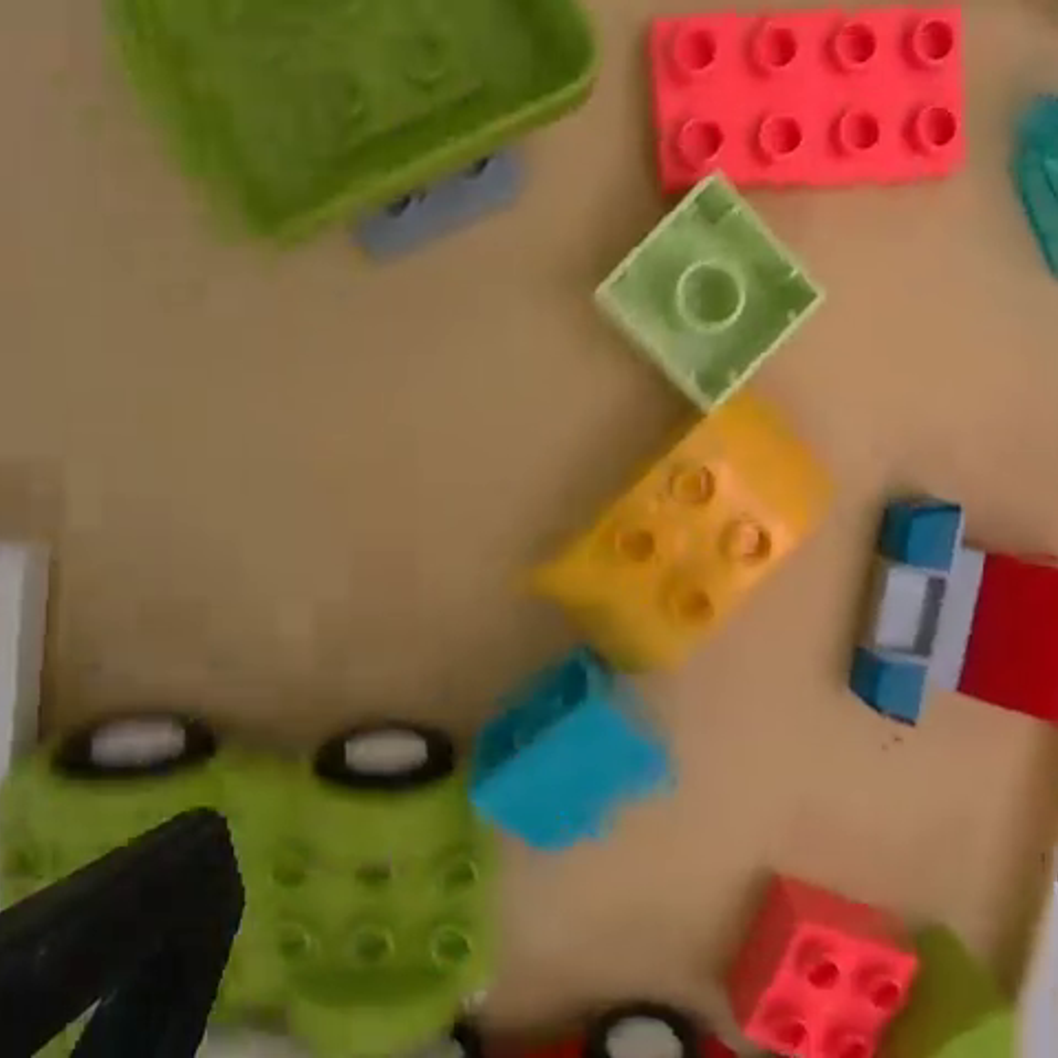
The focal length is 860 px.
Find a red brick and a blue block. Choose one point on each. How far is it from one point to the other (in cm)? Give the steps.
Red brick: pixel (810, 93), depth ≈ 17.1 cm
Blue block: pixel (565, 757), depth ≈ 17.1 cm
Gap in the image plane ≈ 14.1 cm
Depth gap = 17.1 - 17.1 = 0.0 cm
Distance = √(gap in the image plane² + depth gap²) = √(14.1² + 0.0²) = 14.1 cm
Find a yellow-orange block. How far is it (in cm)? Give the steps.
Location: (686, 536)
Edges: (586, 635), (799, 443)
Size in pixels = √((799 - 586)² + (635 - 443)²) = 287 px
Actual size ≈ 6.0 cm
Depth = focal length · actual size / size in pixels = 860 · 6.0 / 287 = 18.0 cm
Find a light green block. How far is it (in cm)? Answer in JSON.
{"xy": [713, 292], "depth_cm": 16.5}
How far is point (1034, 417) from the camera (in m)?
0.200
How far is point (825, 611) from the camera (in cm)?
20.2
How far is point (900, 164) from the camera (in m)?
0.176
